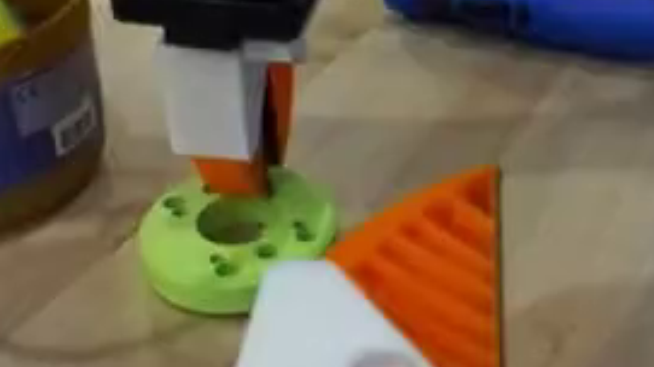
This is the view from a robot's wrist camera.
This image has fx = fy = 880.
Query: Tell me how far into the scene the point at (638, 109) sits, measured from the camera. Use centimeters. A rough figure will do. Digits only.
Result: 51
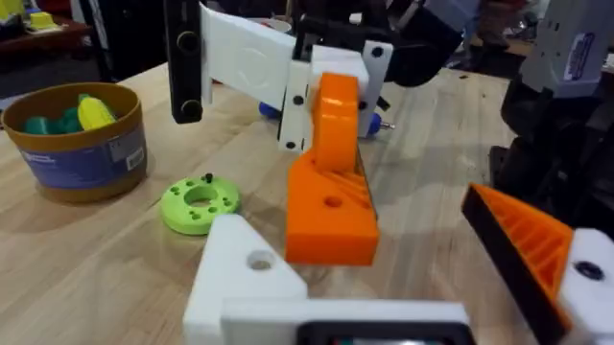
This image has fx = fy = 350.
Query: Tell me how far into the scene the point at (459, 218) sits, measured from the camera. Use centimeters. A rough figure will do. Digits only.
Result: 43
